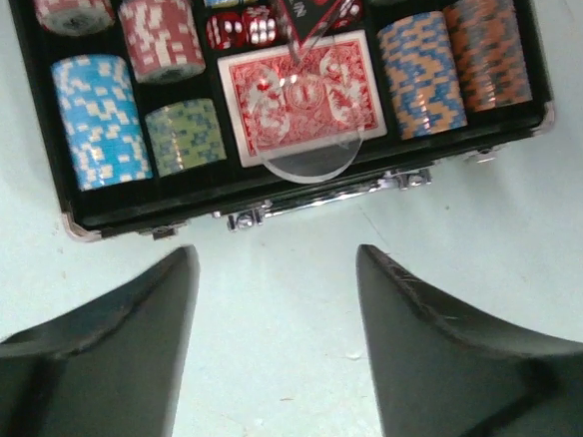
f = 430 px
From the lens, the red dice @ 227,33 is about 248 mm away.
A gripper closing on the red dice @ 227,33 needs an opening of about 21 mm.
